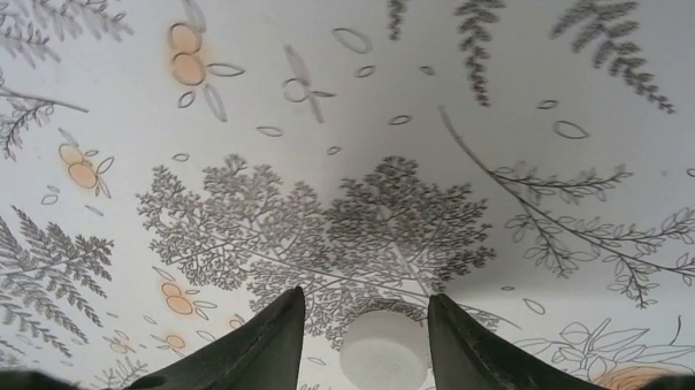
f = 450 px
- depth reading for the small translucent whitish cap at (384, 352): 6 inches
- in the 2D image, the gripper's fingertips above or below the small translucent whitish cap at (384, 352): above
